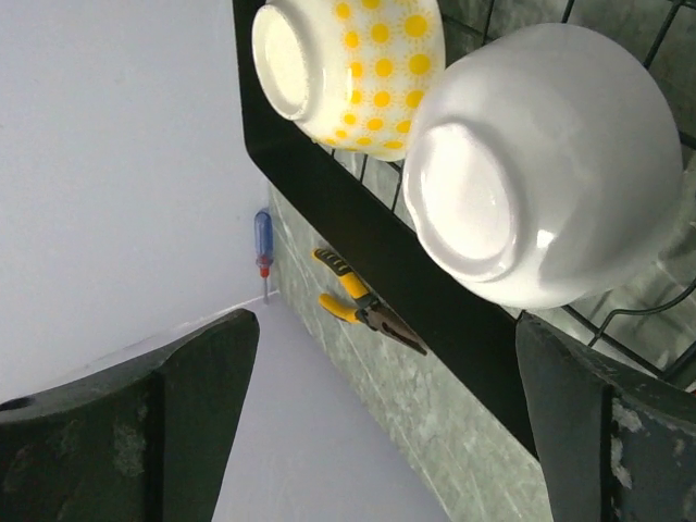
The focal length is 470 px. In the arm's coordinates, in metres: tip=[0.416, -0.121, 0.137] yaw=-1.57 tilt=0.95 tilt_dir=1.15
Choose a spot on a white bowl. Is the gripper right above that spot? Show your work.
White bowl: pixel (542, 171)
Going straight down, the gripper lands at: (477, 276)
Offset right in the image ≈ 0.014 m
Offset up in the image ≈ 0.043 m
Image right, in the arm's axes = (cos(yaw), sin(yaw)) = (cos(-1.57), sin(-1.57)) = (0.001, -1.000)
Image up, in the arm's axes = (-sin(yaw), cos(yaw)) = (1.000, 0.001)
Move = offset right × image right + offset up × image up = 0.014 × (0.001, -1.000) + 0.043 × (1.000, 0.001) = (0.043, -0.014) m
Goal = tip + move = (0.416, -0.121) + (0.043, -0.014) = (0.459, -0.135) m
Length of the move = √(0.043² + (-0.014)²) = 0.045 m
Lined up (within 0.02 m)? 0.045 ≥ 0.02, so no
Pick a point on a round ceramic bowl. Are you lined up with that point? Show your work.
Round ceramic bowl: pixel (346, 53)
Going straight down, the gripper lands at: (477, 276)
Offset right in the image ≈ -0.099 m
Offset up in the image ≈ 0.064 m
Image right, in the arm's axes = (cos(yaw), sin(yaw)) = (cos(-1.57), sin(-1.57)) = (0.001, -1.000)
Image up, in the arm's axes = (-sin(yaw), cos(yaw)) = (1.000, 0.001)
Move = offset right × image right + offset up × image up = -0.099 × (0.001, -1.000) + 0.064 × (1.000, 0.001) = (0.064, 0.099) m
Goal = tip + move = (0.416, -0.121) + (0.064, 0.099) = (0.480, -0.022) m
Length of the move = √(0.064² + 0.099²) = 0.118 m
Lined up (within 0.02 m)? 0.118 ≥ 0.02, so no
